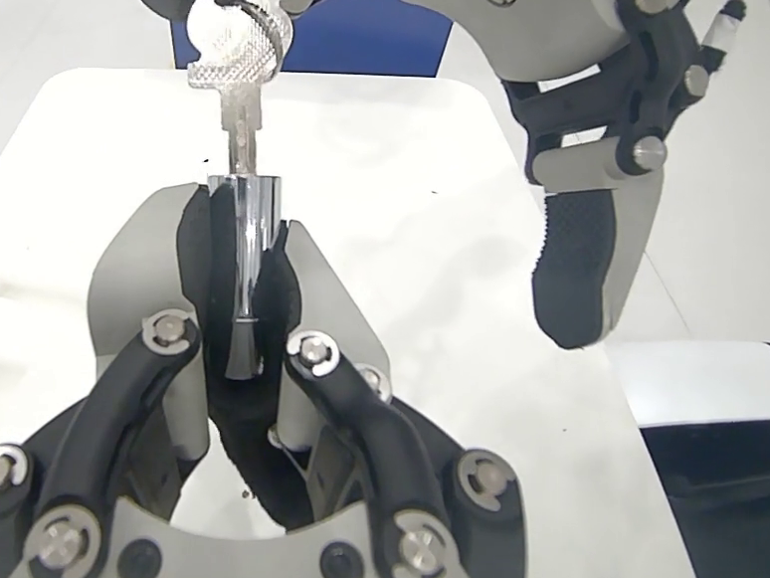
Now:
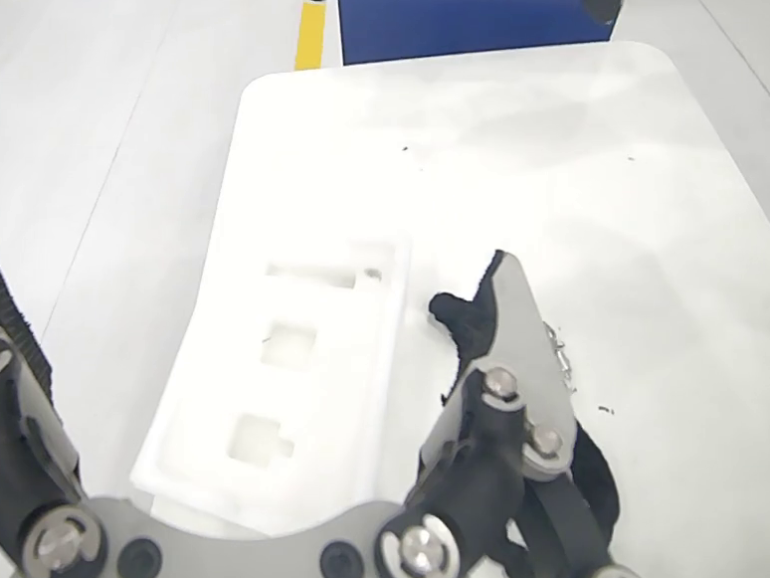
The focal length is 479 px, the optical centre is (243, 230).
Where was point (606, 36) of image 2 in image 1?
[432, 72]
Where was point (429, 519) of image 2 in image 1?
on the gripper
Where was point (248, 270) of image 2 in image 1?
out of view
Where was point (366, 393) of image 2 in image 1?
hidden
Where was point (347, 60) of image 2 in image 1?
[179, 67]
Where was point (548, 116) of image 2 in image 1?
[361, 142]
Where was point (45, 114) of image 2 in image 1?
out of view
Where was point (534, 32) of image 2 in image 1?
[363, 60]
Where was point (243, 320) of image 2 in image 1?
out of view
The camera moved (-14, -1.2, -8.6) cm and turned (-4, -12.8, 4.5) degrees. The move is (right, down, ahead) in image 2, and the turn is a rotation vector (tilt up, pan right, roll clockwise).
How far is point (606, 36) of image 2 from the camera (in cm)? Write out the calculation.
In image 1: (432, 72)
Lens distortion: too large to triangulate
Estimated depth ≈ 68.0 cm
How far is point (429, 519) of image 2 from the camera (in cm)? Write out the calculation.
In image 1: it moves with the camera, so can't triangulate
Estimated depth ≈ 6.1 cm
